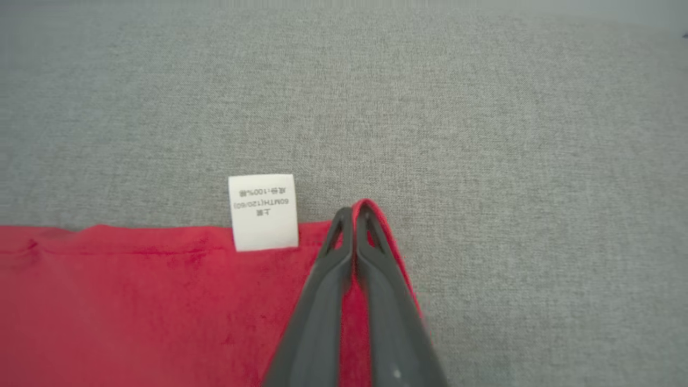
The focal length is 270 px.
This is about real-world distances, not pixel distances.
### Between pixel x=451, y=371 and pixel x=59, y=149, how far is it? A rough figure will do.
22 cm

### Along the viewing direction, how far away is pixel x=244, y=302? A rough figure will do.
11 cm

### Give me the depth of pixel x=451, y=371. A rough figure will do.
11 cm

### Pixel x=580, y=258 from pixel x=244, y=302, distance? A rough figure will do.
16 cm

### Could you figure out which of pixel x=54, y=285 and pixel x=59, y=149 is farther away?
Pixel x=59, y=149

